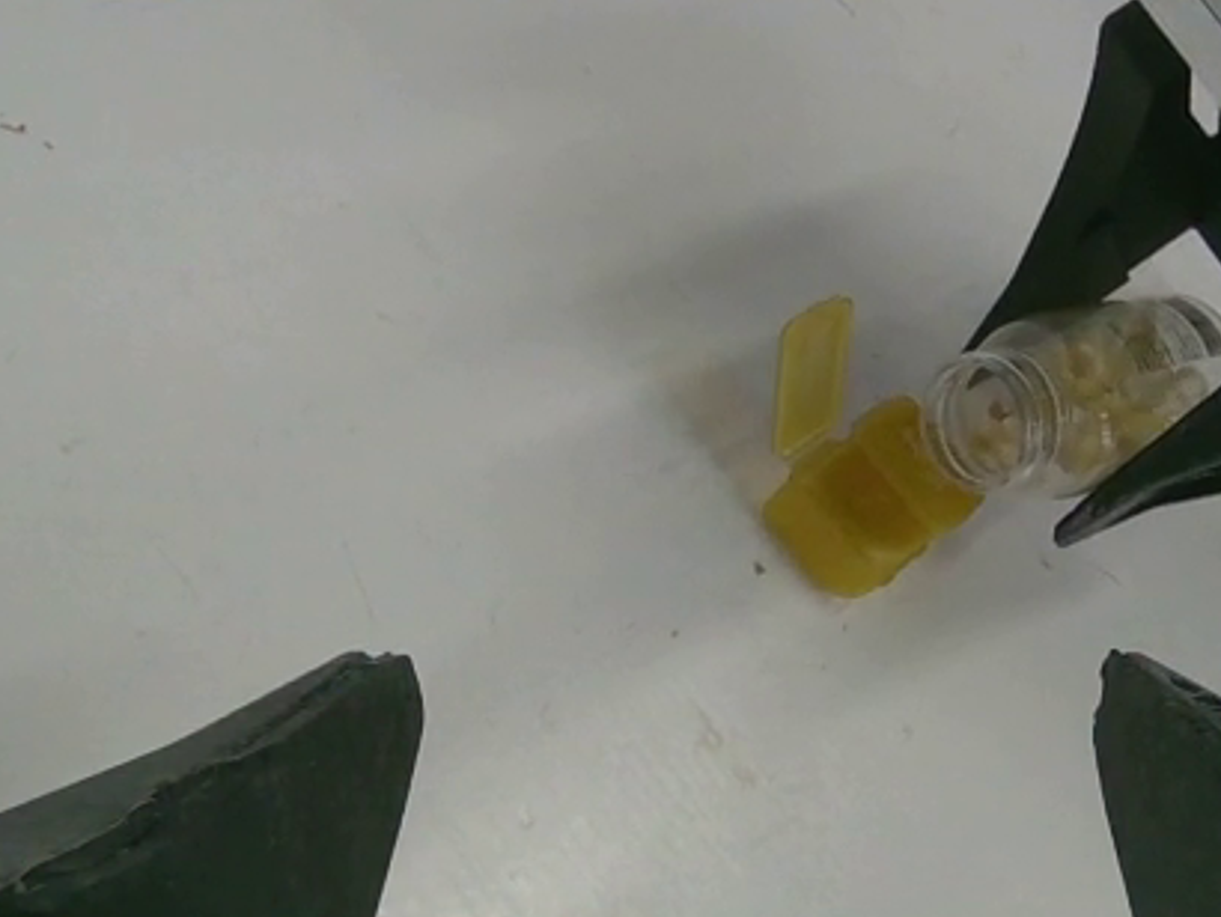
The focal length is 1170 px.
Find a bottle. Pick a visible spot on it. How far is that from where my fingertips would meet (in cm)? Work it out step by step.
Where the fingertips would meet: pixel (749, 679), depth ≈ 14.9 cm
Bottle: pixel (1061, 394), depth ≈ 29.5 cm
Ahead = object depth − fingertip depth = 29.5 − 14.9 = 14.6 cm
Right of the fingertips ≈ 7.9 cm
Down from the fingertips ≈ -5.4 cm
Distance = √(ahead² + right² + down²) = √(14.6² + 7.9² + (-5.4)²) = 17.5 cm
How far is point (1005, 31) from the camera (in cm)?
53.7
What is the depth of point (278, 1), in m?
0.327
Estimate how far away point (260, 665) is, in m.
0.242
